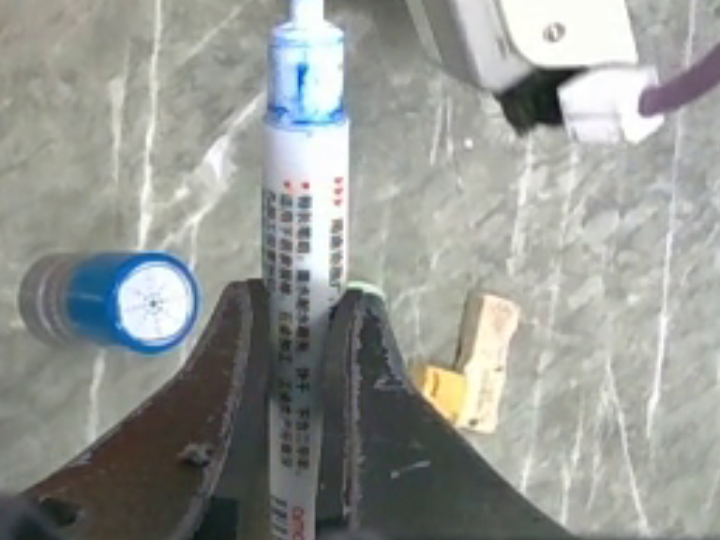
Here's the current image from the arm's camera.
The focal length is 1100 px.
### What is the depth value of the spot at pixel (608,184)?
Roughly 51.6 centimeters.

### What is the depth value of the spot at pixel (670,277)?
Roughly 54.3 centimeters.

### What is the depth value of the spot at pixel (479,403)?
Roughly 44.8 centimeters.

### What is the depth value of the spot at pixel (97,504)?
Roughly 7.8 centimeters.

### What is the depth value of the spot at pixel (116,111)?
Roughly 36.2 centimeters.

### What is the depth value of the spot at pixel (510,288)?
Roughly 47.5 centimeters.

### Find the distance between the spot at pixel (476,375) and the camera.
Approximately 44.7 centimeters.

